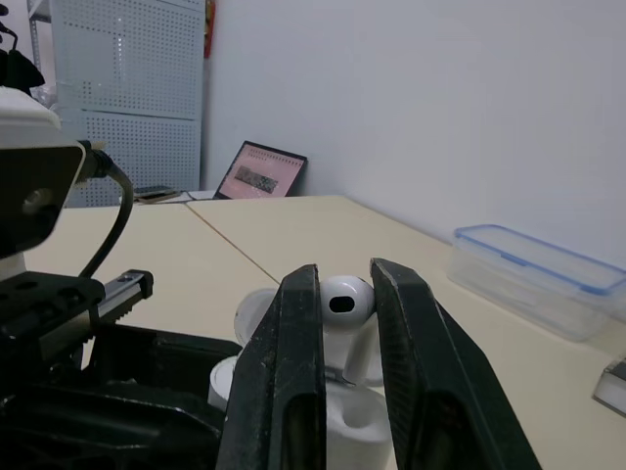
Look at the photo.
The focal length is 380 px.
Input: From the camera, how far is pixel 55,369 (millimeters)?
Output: Somewhere near 115 millimeters.
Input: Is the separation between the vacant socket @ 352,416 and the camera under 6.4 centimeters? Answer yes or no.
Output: no
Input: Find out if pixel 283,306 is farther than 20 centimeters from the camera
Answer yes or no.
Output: no
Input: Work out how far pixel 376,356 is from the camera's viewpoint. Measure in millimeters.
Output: It's about 98 millimeters away.
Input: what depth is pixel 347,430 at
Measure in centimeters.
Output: Its depth is about 9.8 centimeters.
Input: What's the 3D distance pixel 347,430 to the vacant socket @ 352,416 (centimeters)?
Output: Estimated: 0.4 centimeters.
